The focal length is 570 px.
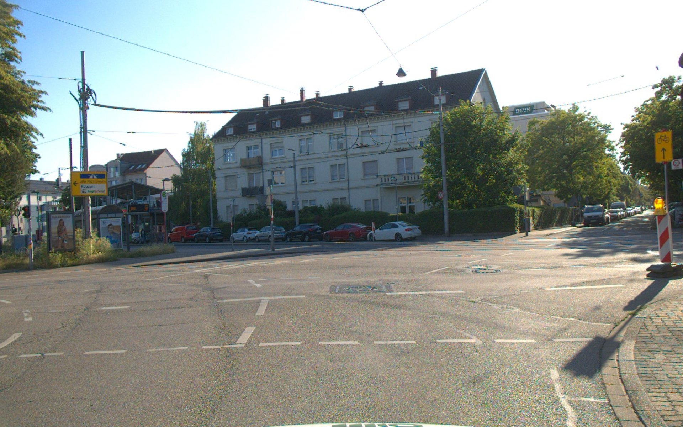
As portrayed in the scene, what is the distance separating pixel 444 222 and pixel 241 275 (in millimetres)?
29445

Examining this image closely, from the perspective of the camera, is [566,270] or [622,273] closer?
[622,273]

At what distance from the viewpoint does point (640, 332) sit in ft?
23.0

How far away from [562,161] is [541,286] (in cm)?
7054

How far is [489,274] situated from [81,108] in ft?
80.4

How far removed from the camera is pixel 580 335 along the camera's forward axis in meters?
7.13

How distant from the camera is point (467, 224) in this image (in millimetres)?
41749

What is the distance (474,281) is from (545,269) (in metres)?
3.05

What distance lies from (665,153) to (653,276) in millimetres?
31207

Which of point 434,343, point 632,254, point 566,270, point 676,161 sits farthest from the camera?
point 676,161

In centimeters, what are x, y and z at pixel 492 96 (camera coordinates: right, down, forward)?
(1817, -1352, 7196)

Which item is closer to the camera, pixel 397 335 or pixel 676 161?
pixel 397 335

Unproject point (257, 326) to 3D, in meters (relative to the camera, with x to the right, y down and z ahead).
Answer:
(-1.26, 1.55, 8.06)

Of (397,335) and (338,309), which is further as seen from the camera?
(338,309)

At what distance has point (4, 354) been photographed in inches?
280

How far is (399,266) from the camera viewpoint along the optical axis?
1613cm

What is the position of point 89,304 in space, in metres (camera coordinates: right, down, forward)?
(-5.09, 1.78, 11.33)

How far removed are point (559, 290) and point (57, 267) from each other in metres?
24.9

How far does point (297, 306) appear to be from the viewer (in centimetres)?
963

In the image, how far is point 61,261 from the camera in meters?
28.6

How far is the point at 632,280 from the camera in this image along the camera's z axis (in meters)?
11.8

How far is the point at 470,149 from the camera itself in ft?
148

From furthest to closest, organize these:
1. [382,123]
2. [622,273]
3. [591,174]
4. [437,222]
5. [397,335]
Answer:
1. [591,174]
2. [382,123]
3. [437,222]
4. [622,273]
5. [397,335]
